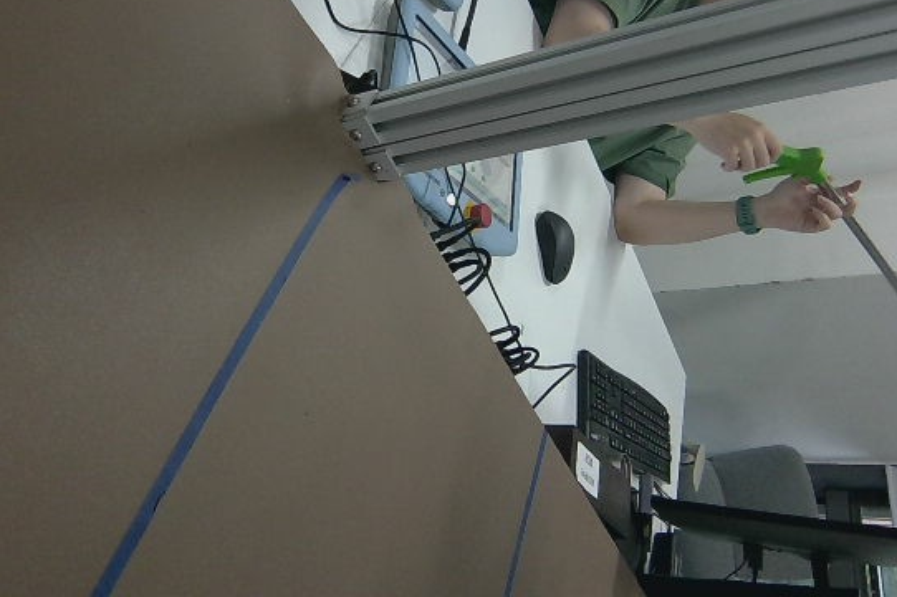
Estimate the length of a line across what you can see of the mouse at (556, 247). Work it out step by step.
True size ≈ 9.9 cm
Opposite edges: (551, 213), (562, 278)
Apparent size = √((562 − 551)² + (278 − 213)²) = 66 px
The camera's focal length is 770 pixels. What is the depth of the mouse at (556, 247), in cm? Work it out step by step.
Distance = focal length × true size / apparent size = 770 × 9.9 / 66 = 115.5 cm
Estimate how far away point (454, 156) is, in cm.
56.3
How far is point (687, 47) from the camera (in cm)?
44.6
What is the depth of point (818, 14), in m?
0.410
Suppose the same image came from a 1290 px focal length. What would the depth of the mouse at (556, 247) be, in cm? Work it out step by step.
Distance = focal length × true size / apparent size = 1290 × 9.9 / 66 = 193.5 cm
